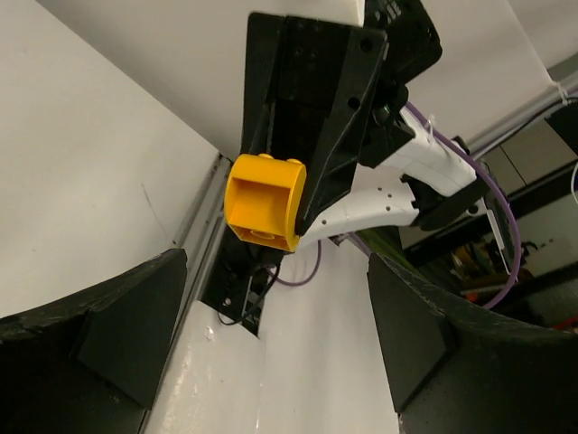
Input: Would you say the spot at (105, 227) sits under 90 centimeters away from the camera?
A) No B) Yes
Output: B
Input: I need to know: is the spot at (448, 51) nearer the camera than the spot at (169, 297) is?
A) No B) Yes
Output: A
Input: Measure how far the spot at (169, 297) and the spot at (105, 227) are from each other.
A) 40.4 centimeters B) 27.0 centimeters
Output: A
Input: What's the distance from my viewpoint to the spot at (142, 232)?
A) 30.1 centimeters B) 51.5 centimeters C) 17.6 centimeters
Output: B
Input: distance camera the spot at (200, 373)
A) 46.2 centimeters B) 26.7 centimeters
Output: A
